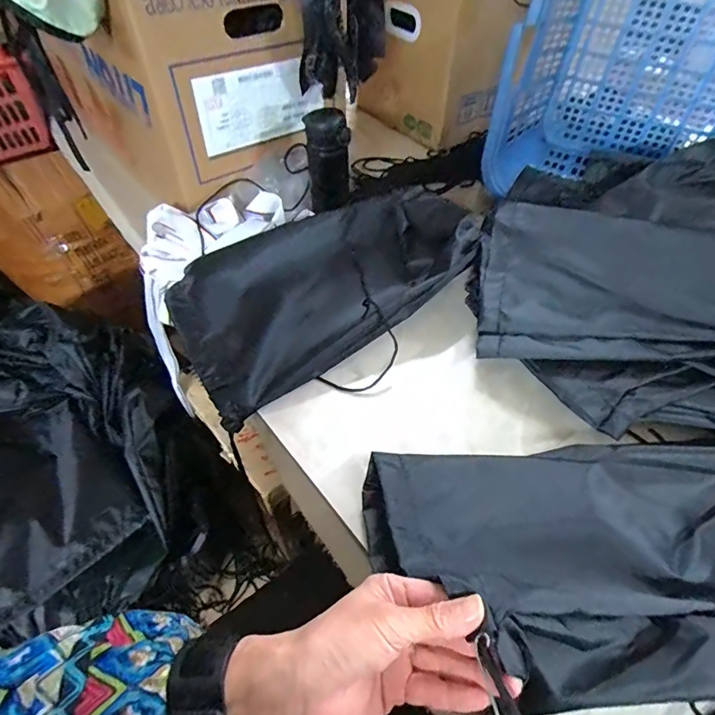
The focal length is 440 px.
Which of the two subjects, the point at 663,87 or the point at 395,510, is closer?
the point at 395,510

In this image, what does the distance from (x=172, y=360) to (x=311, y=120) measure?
0.433 metres

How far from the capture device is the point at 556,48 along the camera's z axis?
0.746m

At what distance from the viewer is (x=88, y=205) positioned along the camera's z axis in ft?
3.402

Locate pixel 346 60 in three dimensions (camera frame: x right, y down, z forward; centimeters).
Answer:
(-1.5, -42.7, 63.0)

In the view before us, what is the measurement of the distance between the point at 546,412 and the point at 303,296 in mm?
338

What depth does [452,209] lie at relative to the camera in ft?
2.003

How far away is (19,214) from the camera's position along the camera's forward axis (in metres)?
0.987

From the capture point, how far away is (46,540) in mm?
708

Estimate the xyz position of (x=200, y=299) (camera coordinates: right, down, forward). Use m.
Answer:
(-0.198, -0.073, 0.560)

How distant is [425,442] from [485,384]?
0.350 feet

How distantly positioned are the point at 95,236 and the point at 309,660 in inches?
44.26

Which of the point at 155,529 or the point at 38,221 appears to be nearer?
the point at 155,529

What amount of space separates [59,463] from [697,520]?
944mm

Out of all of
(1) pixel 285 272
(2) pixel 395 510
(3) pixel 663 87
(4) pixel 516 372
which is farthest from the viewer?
(3) pixel 663 87

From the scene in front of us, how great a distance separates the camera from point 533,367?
1.609 feet

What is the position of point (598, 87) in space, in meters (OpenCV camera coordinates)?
(0.451, -0.502, 0.805)

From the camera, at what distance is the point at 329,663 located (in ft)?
0.805

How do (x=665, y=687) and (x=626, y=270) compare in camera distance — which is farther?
(x=626, y=270)

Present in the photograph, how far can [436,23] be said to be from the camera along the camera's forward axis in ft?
2.463

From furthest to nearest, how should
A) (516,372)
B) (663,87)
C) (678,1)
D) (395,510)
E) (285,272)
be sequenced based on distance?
1. (663,87)
2. (678,1)
3. (285,272)
4. (516,372)
5. (395,510)

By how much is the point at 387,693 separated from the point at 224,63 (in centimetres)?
68.9

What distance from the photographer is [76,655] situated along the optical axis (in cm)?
26.4
